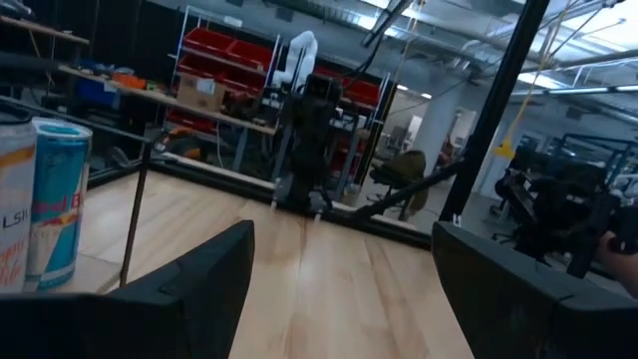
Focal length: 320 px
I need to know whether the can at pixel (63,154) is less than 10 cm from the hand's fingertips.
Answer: no
